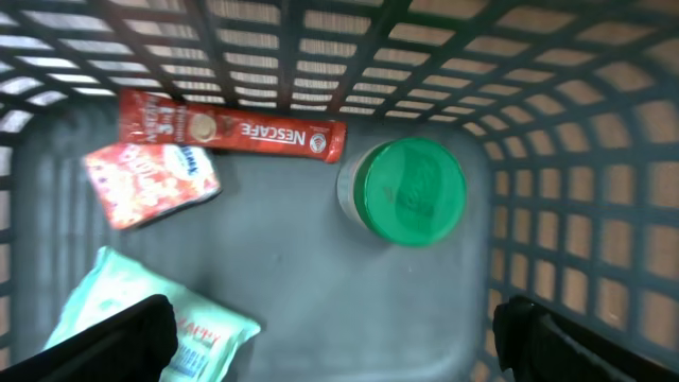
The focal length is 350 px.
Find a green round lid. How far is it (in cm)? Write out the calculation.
Location: (408, 189)
Edge pixels: (354, 192), (465, 192)
Size in pixels = 465 − 354 = 111 px
Actual size ≈ 6.8 cm
Distance from the camera = focal length × actual size ÷ size in pixels = 350 × 6.8 ÷ 111 = 21.4 cm
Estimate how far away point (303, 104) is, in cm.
24.3
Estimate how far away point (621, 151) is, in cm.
18.6
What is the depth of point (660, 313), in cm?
17.3
